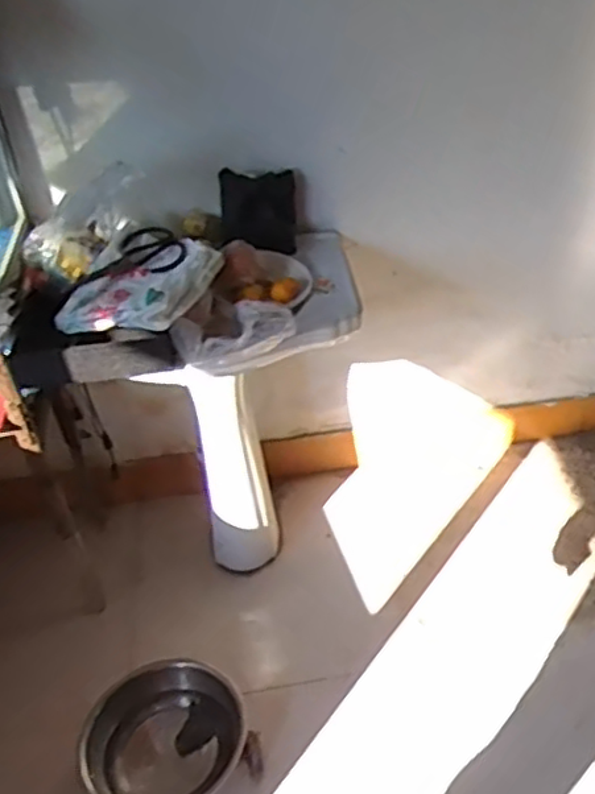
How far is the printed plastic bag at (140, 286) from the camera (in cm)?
138.1
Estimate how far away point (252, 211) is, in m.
1.597
